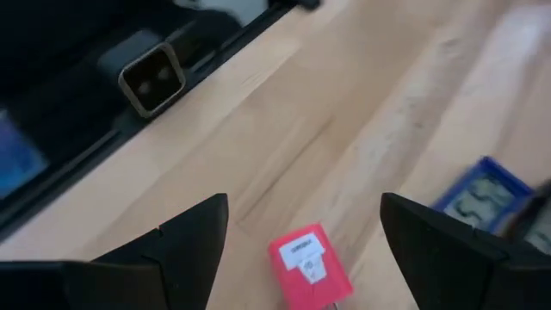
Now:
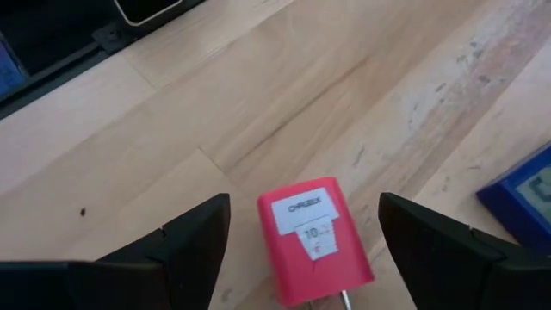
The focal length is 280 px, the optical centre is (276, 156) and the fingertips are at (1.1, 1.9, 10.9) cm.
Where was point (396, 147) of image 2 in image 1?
[360, 189]
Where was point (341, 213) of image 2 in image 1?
[326, 248]
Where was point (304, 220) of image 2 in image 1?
[302, 258]
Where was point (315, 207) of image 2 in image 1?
[308, 247]
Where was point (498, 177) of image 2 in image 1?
[432, 204]
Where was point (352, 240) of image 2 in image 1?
[336, 266]
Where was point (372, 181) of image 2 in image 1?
[346, 218]
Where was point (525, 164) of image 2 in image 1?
[450, 190]
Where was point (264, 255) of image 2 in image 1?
[276, 284]
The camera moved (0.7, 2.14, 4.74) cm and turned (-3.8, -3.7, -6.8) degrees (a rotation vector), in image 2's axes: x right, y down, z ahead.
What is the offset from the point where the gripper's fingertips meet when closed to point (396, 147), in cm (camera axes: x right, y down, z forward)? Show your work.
In image 1: (360, 189)
Lens distortion: small
With the camera's turn undone = (360, 189) rotated by (3.8, 3.7, 6.8) degrees = (376, 182)
Disparity in y = 182 - 147 = 35 px
Pixels from centre = 182 - 156 = 26 px
Depth = (focal length × move down - pixels from centre × move ahead) / disparity = (280 × 2.14 - 26 × 4.74) / 35 = (599.2 - 123.24) / 35 = 475.96 / 35 = 13.6 cm
Right of the camera = (x - centre x) × depth / focal length = (396 - 276) × 13.6 / 280 = 5.8 cm
Down from the camera = (y - centre y) × depth / focal length = (147 - 156) × 13.6 / 280 = -0.4 cm
From the fingertips = (right, down, depth) - fingertips = (5.8, -0.4, 13.6) - (1.1, 1.9, 10.9) = (4.7, -2.3, 2.7) cm
If I closed now, would that point be between the fingertips? no
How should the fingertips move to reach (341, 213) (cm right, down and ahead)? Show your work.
In image 1: (326, 248)
Lens distortion: small
With the camera's turn undone = (326, 248) rotated by (3.8, 3.7, 6.8) degrees = (334, 235)
Disparity in y = 235 - 213 = 22 px
Pixels from centre = 235 - 156 = 79 px
Depth = (focal length × move down - pixels from centre × move ahead) / disparity = (280 × 2.14 - 79 × 4.74) / 22 = (599.2 - 374.46) / 22 = 224.74 / 22 = 10.2 cm
Right of the camera = (x - centre x) × depth / focal length = (341 - 276) × 10.2 / 280 = 2.4 cm
Down from the camera = (y - centre y) × depth / focal length = (213 - 156) × 10.2 / 280 = 2.1 cm
From the fingertips = (right, down, depth) - fingertips = (2.4, 2.1, 10.2) - (1.1, 1.9, 10.9) = (1.3, 0.2, -0.7) cm
If I closed now, would that point be between the fingertips? yes
